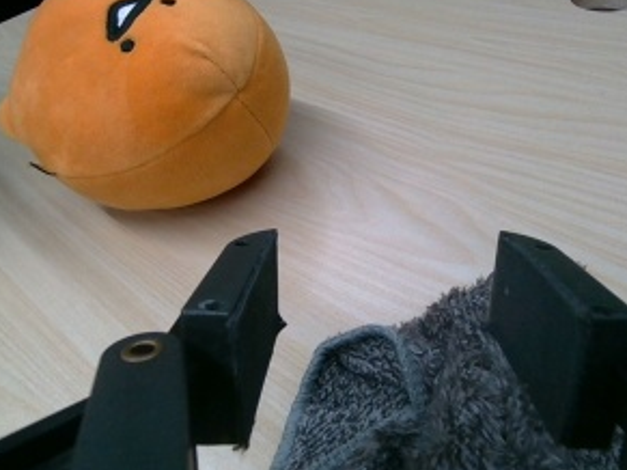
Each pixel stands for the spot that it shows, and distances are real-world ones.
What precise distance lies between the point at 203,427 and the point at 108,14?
184 millimetres

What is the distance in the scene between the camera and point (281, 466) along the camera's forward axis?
15.4cm

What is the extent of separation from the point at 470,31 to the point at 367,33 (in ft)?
0.261

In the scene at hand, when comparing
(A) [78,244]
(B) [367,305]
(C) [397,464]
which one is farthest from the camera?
(A) [78,244]

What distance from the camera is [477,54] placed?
31.7cm

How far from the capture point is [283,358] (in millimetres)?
188

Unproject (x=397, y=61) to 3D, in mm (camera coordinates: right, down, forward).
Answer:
(60, -124, 330)

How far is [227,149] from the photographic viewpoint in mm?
215

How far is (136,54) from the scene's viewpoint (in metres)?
0.192

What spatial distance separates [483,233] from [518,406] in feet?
0.330

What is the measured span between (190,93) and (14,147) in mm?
218

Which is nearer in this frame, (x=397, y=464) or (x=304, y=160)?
(x=397, y=464)

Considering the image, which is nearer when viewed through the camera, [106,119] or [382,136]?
[106,119]

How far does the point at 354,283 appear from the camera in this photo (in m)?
0.206

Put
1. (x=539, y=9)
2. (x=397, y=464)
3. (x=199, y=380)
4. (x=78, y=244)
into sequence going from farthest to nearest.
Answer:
(x=539, y=9)
(x=78, y=244)
(x=397, y=464)
(x=199, y=380)

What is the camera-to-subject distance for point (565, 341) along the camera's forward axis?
2.84 inches

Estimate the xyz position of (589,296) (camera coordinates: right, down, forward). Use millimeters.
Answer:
(44, 10, 72)

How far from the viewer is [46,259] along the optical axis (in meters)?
0.255

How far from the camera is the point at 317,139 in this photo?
0.283 meters

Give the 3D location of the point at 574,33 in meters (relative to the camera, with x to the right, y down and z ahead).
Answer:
(0.182, -0.141, 0.313)

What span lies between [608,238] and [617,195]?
0.093 ft

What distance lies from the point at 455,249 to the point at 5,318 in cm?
21.5

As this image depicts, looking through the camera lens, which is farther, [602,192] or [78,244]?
[78,244]
